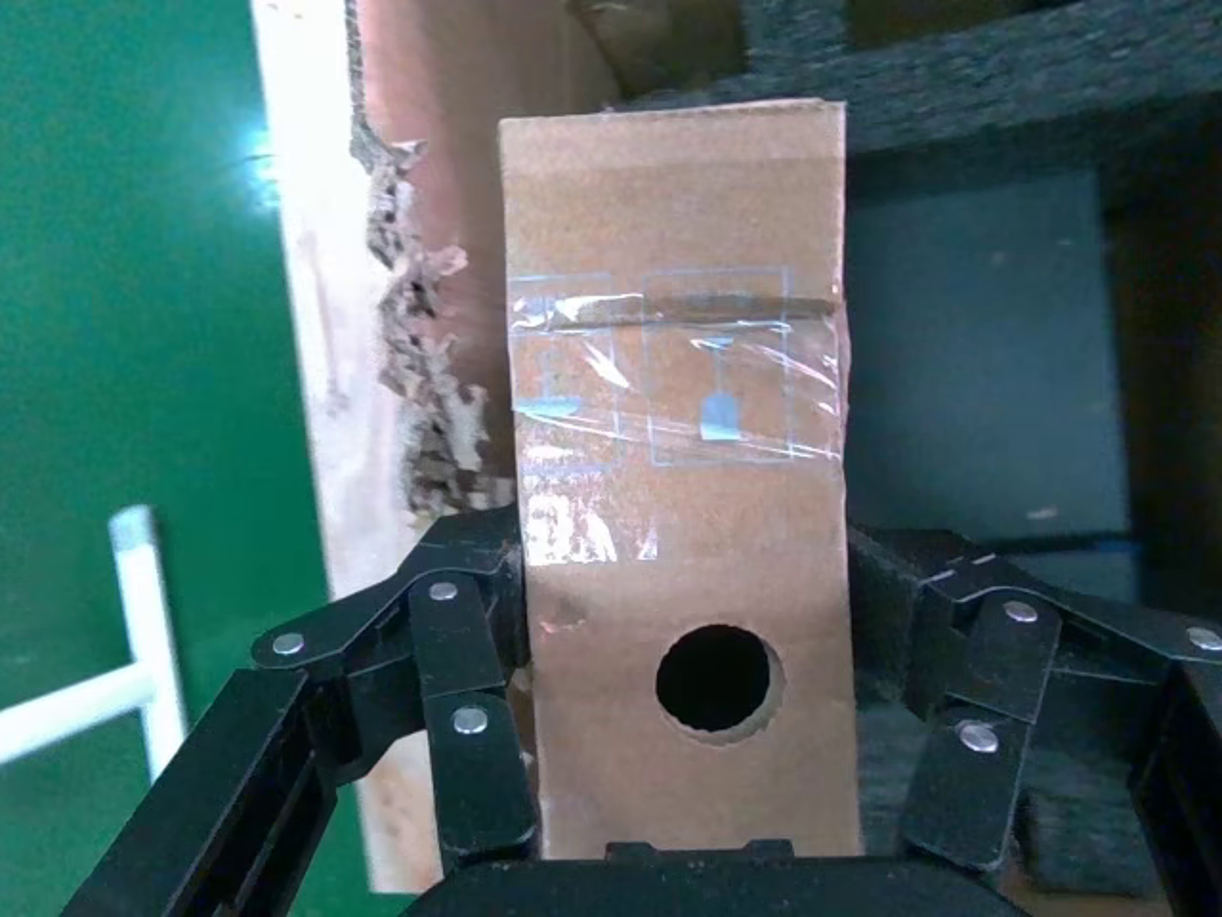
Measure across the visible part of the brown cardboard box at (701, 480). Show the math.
Actual size ≈ 5.2 cm
Edge pixels: (520, 484), (840, 477)
Apparent size = √((840 - 520)² + (484 - 477)²) = 320 px
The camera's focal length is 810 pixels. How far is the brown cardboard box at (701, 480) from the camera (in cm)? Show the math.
Distance from the camera = focal length · actual size / apparent size = 810 · 5.2 / 320 = 13.2 cm
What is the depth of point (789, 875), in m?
0.072
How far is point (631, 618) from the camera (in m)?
0.135
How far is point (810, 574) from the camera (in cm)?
13.3
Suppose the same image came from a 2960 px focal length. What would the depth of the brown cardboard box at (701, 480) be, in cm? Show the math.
Distance from the camera = focal length · actual size / apparent size = 2960 · 5.2 / 320 = 48.1 cm
